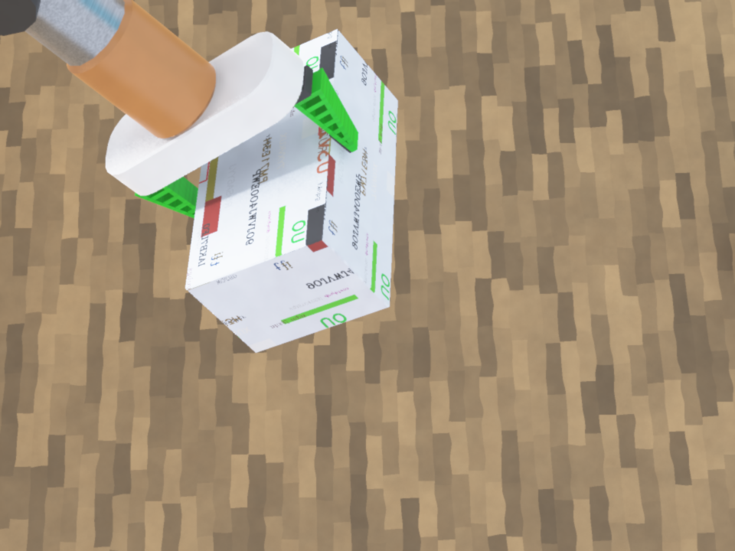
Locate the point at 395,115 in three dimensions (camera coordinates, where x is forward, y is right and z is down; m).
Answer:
(1.074, 0.017, -0.095)

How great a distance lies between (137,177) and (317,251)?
11.7 cm

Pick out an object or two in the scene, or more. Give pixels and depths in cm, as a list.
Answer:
- box (301, 214): 96.2 cm

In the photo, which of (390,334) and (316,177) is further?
(390,334)

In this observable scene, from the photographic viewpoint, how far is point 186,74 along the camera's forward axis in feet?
3.11

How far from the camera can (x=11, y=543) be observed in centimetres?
215.4

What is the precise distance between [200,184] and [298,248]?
0.345 ft

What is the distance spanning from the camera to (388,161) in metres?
1.04

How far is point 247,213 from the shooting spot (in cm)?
98.8

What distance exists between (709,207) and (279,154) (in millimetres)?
1406

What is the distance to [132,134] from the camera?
100.2cm

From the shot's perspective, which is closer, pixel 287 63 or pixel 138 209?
pixel 287 63

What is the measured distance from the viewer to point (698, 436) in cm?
218.2

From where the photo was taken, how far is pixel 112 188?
2.37 m

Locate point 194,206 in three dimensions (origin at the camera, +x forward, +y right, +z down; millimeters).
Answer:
(1036, -100, -40)

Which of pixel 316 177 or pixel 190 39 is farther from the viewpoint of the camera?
pixel 190 39

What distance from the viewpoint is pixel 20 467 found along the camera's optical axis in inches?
86.49

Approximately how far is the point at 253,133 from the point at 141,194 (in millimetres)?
87
